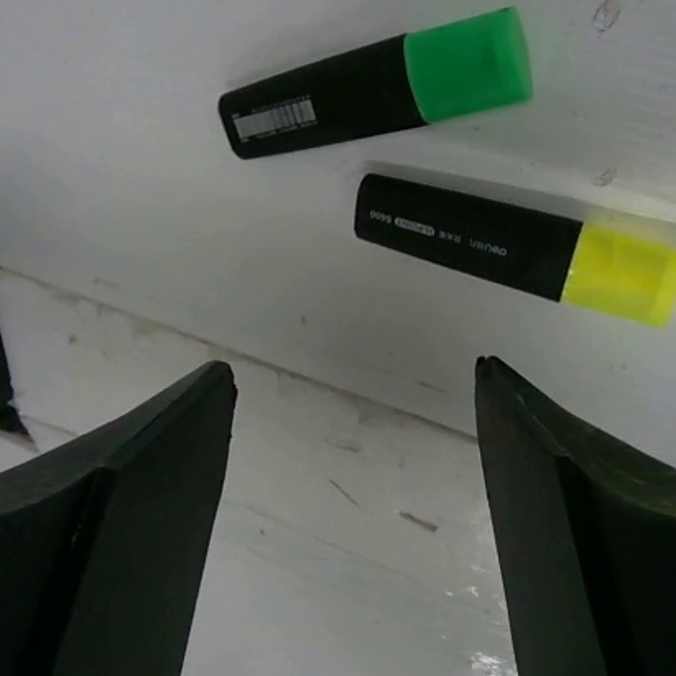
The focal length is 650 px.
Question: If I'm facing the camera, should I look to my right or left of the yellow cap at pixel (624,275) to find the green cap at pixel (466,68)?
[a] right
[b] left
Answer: [a] right

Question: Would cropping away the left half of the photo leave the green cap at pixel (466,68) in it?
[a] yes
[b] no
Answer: [a] yes

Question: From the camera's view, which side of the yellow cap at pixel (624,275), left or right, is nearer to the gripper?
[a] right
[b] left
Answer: [b] left

